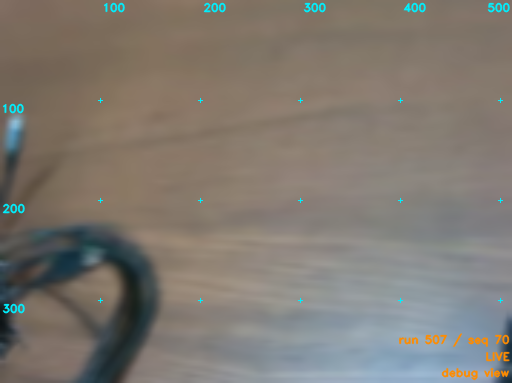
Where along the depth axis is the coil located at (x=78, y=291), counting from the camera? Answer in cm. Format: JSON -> {"answer_cm": 37.5}
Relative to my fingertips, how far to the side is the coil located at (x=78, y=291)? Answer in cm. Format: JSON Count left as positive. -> {"left_cm": 13.1}
